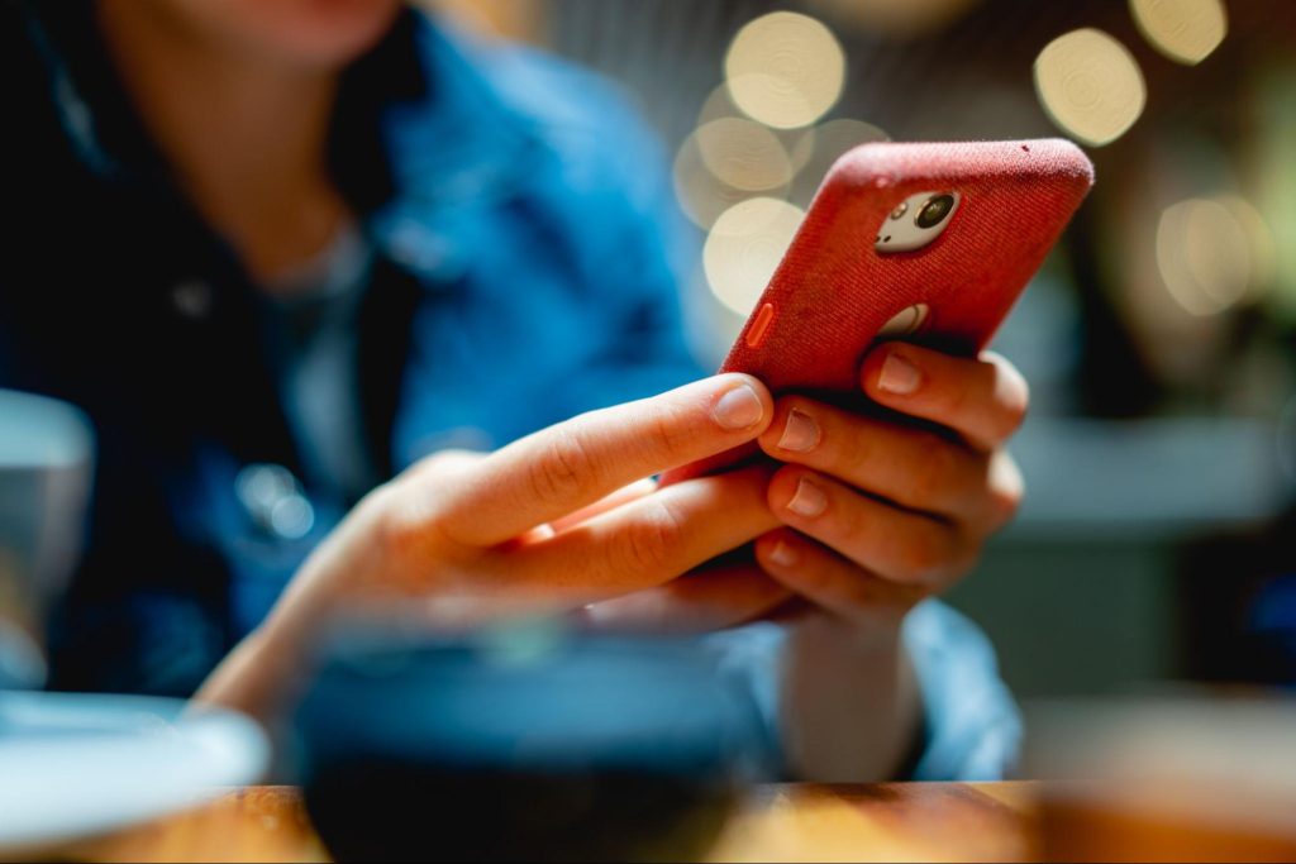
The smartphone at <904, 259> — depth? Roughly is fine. I'd say 36 cm.
